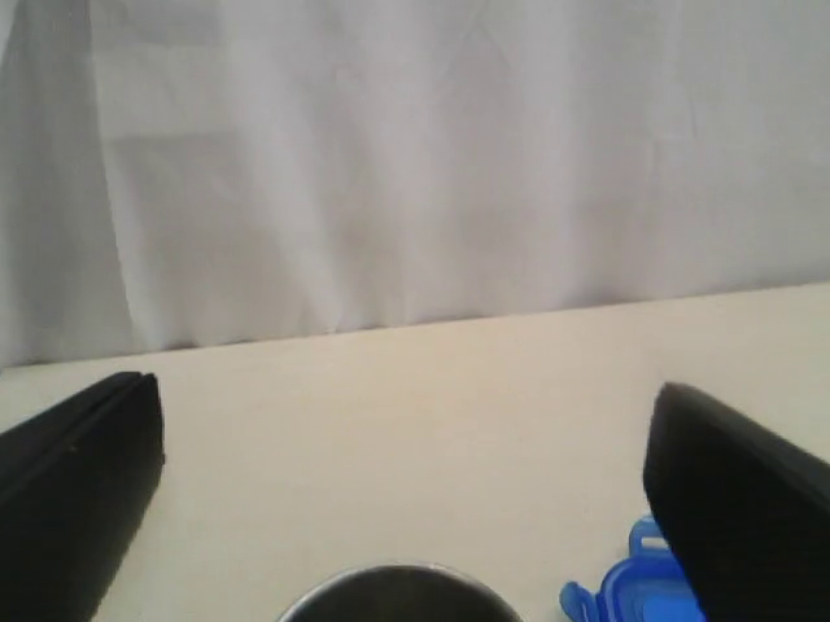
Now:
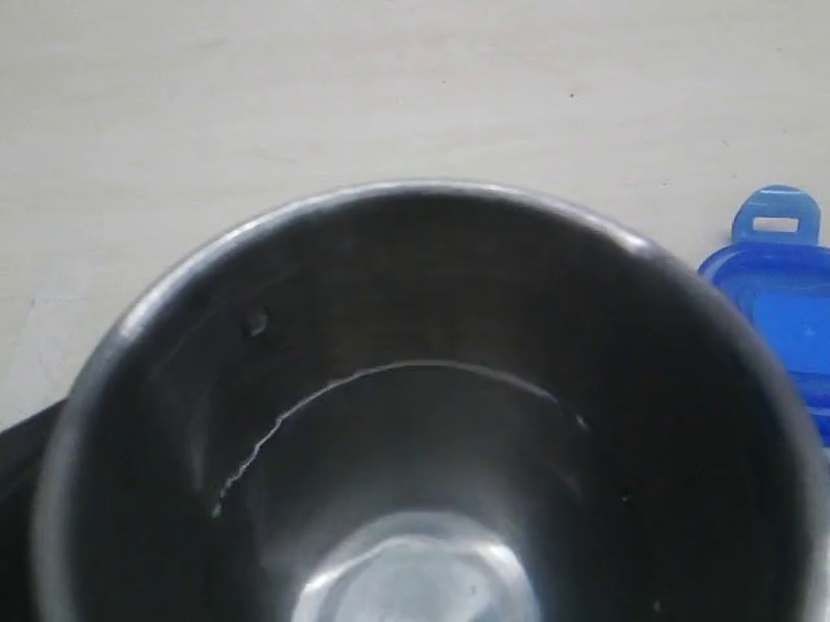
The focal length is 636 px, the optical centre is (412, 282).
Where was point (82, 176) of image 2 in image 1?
[177, 513]
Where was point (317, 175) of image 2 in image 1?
[341, 507]
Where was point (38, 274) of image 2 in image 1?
[147, 591]
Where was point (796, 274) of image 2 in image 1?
[673, 580]
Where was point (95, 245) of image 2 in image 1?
[186, 568]
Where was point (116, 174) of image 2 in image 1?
[200, 510]
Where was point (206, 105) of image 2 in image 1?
[264, 453]
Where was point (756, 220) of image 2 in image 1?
[643, 540]
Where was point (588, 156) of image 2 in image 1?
[531, 488]
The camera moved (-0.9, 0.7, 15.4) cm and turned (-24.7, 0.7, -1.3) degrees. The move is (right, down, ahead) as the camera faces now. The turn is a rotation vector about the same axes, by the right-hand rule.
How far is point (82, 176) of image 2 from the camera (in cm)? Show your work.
Match in image 1: (177, 513)
Lens distortion: small
Corrected for the turn = (177, 513) rotated by (24.7, -0.7, 1.3) degrees = (179, 225)
Parallax in x = 179 - 82 = 97 px
Pixels from centre = 179 - 412 = -233 px
Depth = (focal length * move right - pixels from centre * move ahead) / parallax = (636 * (-0.9) - (-233) * 15.4) / 97 = (-572.4 - (-3588.2)) / 97 = 3015.8 / 97 = 31.1 cm
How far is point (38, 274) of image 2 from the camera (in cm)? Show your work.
Match in image 1: (147, 591)
Lens distortion: small
Corrected for the turn = (147, 591) rotated by (24.7, -0.7, 1.3) degrees = (161, 291)
Parallax in x = 161 - 38 = 123 px
Pixels from centre = 161 - 412 = -251 px
Depth = (focal length * move right - pixels from centre * move ahead) / parallax = (636 * (-0.9) - (-251) * 15.4) / 123 = (-572.4 - (-3865.4)) / 123 = 3293 / 123 = 26.8 cm
